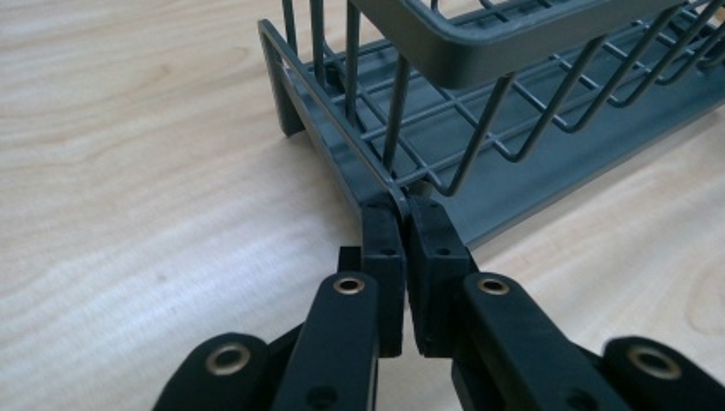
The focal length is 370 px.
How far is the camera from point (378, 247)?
0.08 meters

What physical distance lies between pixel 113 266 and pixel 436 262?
13.2 cm

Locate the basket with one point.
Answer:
[445,52]

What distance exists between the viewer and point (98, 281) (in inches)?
5.54

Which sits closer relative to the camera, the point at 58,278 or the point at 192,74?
the point at 58,278

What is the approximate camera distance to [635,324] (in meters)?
0.15

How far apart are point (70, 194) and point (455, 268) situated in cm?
16.5

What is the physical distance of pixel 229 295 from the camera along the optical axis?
0.469 ft

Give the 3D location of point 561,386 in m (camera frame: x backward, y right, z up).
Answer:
(-0.048, 0.026, -0.024)

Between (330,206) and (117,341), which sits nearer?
(117,341)

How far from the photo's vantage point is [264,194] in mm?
165

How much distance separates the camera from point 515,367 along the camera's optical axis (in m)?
0.05

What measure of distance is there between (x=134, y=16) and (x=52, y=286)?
0.16 m

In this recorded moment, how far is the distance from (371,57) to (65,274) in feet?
0.51

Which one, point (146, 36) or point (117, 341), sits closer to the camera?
point (117, 341)

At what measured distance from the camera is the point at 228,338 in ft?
0.20

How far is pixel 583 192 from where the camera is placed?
0.18 meters

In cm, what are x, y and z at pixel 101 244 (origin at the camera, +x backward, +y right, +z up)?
(-14.8, -10.5, -1.5)
